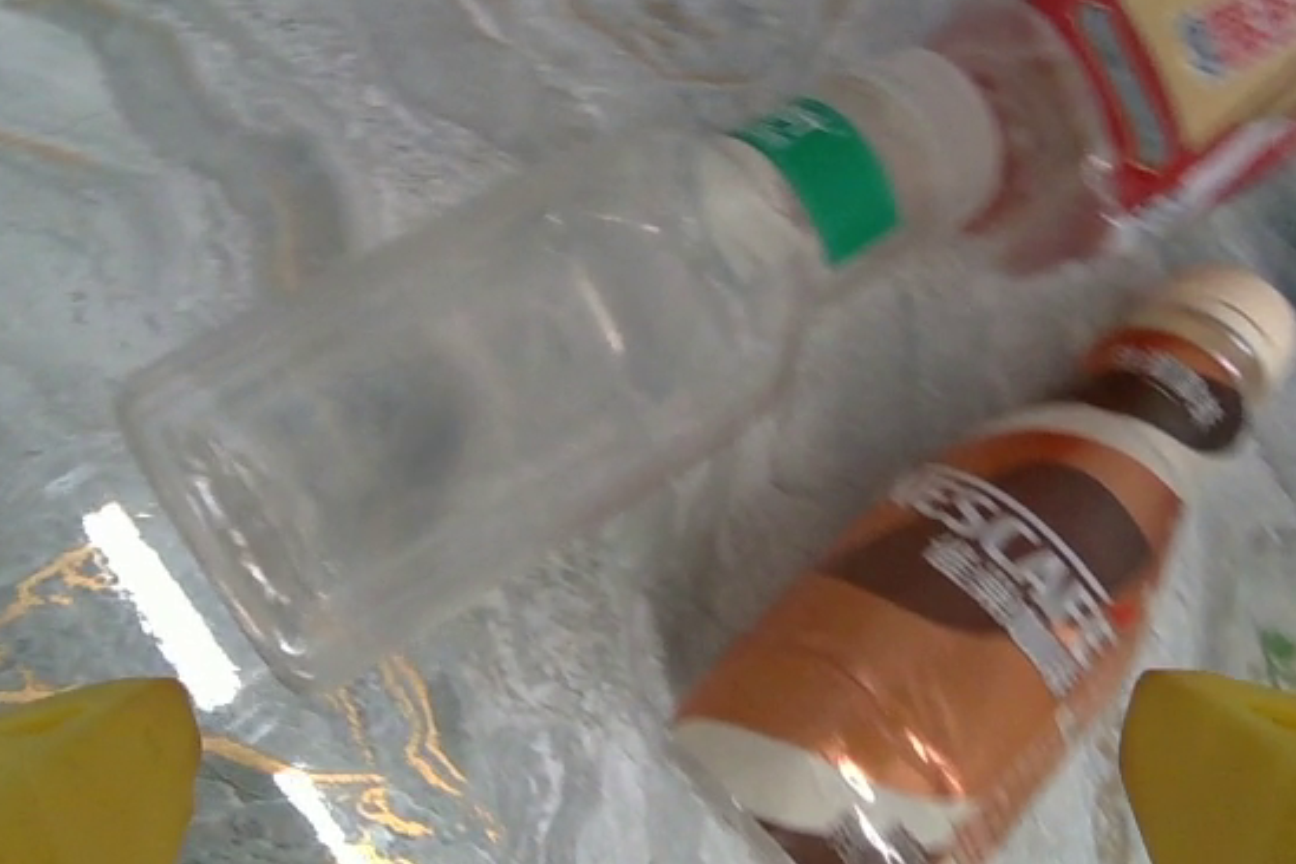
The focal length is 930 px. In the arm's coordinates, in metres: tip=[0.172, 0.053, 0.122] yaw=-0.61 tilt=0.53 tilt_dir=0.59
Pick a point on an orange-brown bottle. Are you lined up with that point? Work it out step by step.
Orange-brown bottle: at (973, 626)
Where the gripper would land: (548, 563)
Offset right in the picture ≈ 0.068 m
Offset up in the picture ≈ -0.005 m
Picture right, in the arm's axes = (cos(yaw), sin(yaw)) = (cos(-0.61), sin(-0.61)) = (0.820, -0.573)
Picture up, in the arm's axes = (-sin(yaw), cos(yaw)) = (0.573, 0.820)
Move = offset right * picture right + offset up * picture up = 0.068 * (0.820, -0.573) + (-0.005) * (0.573, 0.820) = (0.053, -0.043) m
Target = tip + move = (0.172, 0.053) + (0.053, -0.043) = (0.225, 0.010) m
Length of the move = sqrt(0.053^2 + (-0.043)^2) = 0.068 m
Lined up (within 0.02 m)? 0.068 >= 0.02, so no
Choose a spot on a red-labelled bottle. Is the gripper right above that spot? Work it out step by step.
Red-labelled bottle: at (1162, 12)
Where the gripper would land: (548, 563)
Offset right in the picture ≈ 0.104 m
Offset up in the picture ≈ 0.103 m
Picture right, in the arm's axes = (cos(yaw), sin(yaw)) = (cos(-0.61), sin(-0.61)) = (0.820, -0.573)
Picture up, in the arm's axes = (-sin(yaw), cos(yaw)) = (0.573, 0.820)
Move = offset right * picture right + offset up * picture up = 0.104 * (0.820, -0.573) + 0.103 * (0.573, 0.820) = (0.144, 0.025) m
Target = tip + move = (0.172, 0.053) + (0.144, 0.025) = (0.316, 0.078) m
Length of the move = sqrt(0.144^2 + 0.025^2) = 0.146 m
Lined up (within 0.02 m)? 0.146 >= 0.02, so no
